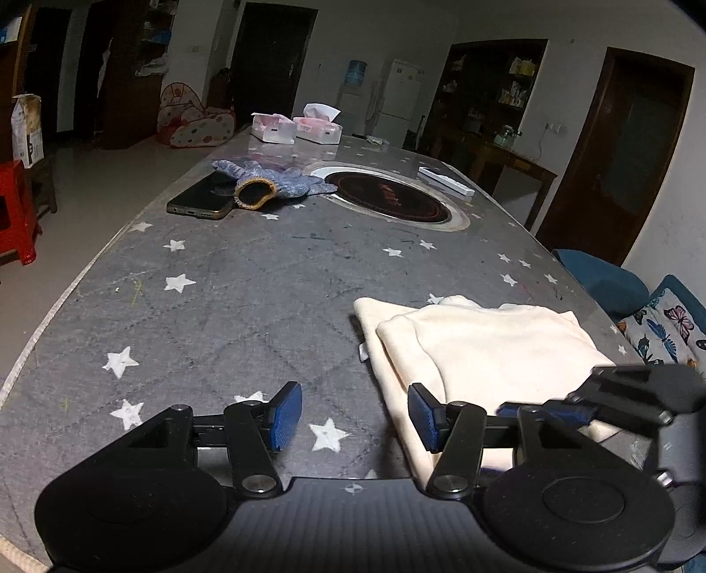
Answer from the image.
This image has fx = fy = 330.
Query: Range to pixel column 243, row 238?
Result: 32.1 centimeters
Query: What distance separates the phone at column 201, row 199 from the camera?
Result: 35.6 centimeters
